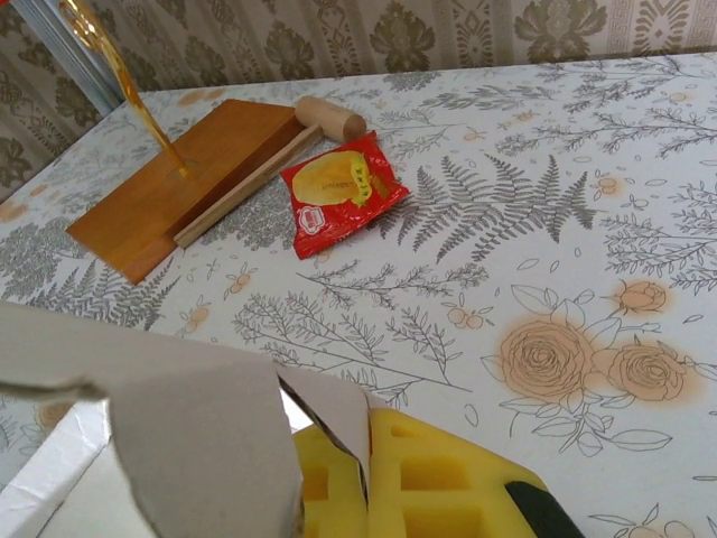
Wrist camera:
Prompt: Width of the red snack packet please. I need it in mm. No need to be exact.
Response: 80 millimetres

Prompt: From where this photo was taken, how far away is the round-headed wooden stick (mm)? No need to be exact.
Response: 359 millimetres

